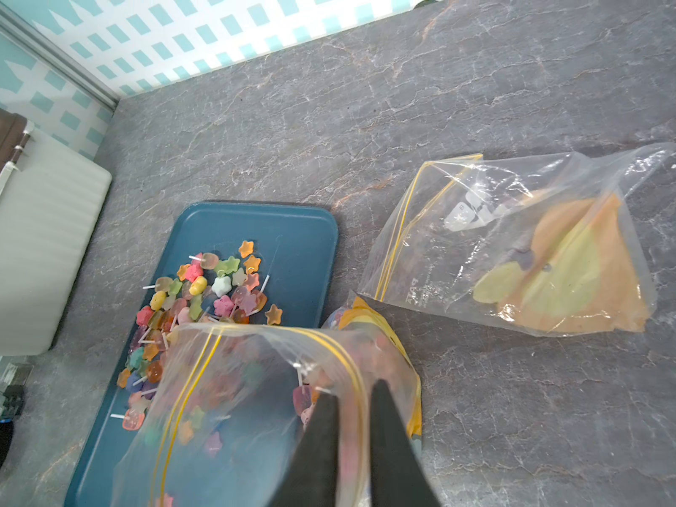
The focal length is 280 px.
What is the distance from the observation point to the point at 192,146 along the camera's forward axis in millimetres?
510

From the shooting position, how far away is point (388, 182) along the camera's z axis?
1.103 feet

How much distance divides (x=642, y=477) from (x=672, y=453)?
0.02 metres

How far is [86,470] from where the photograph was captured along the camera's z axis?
13.97 inches

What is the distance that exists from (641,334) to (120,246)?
0.66 m

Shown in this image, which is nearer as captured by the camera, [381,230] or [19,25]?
[381,230]

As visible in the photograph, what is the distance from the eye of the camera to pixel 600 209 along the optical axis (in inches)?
9.12

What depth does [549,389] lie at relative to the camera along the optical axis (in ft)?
0.72

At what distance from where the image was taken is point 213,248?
40.0cm

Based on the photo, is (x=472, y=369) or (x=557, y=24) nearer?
(x=472, y=369)

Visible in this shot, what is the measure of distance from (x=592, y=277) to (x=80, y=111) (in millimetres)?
988

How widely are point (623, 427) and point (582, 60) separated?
0.34 m

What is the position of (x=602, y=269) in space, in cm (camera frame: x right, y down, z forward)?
(20.8, 1.2, 21.4)

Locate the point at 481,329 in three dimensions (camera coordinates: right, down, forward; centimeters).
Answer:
(13.0, 6.4, 25.1)

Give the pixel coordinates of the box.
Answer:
[9,246]

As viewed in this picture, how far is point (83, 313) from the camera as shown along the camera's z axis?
46.7cm

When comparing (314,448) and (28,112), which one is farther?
(28,112)

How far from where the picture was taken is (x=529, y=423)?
218 mm
